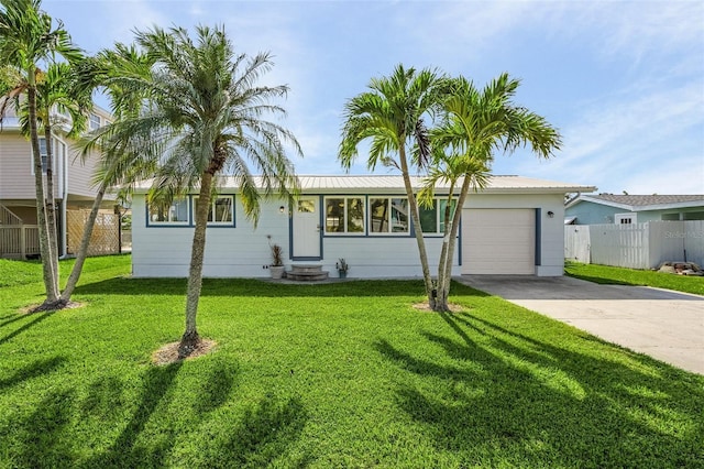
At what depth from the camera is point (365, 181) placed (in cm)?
1215

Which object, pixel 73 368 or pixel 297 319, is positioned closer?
pixel 73 368

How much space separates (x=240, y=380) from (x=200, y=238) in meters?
2.03

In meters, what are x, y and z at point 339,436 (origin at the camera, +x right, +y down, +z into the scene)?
(-0.10, 1.60, 2.70)

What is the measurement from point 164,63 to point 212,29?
814mm

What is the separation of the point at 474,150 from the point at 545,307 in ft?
11.7

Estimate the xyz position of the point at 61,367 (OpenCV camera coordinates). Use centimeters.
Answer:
(-339, 154, 395)

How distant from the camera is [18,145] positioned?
14.6 metres

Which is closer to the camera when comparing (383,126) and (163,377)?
(163,377)

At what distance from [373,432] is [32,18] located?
7929 mm

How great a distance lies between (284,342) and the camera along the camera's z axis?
4.78 m

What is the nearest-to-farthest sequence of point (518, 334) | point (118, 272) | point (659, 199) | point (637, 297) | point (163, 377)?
point (163, 377) < point (518, 334) < point (637, 297) < point (118, 272) < point (659, 199)

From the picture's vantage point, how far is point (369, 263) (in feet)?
36.4

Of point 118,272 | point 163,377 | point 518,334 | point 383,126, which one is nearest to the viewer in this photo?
point 163,377

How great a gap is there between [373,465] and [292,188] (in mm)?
4740

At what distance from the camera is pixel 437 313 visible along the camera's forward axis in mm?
6457

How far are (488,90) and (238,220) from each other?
8122 millimetres

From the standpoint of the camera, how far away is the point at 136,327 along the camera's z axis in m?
5.48

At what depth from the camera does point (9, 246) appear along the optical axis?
13.9 meters

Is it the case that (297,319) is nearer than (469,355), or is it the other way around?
(469,355)

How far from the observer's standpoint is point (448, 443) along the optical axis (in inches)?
103

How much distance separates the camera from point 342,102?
6.50 m

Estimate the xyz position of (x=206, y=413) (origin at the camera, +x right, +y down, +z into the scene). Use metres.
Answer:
(-1.30, 1.59, 3.03)
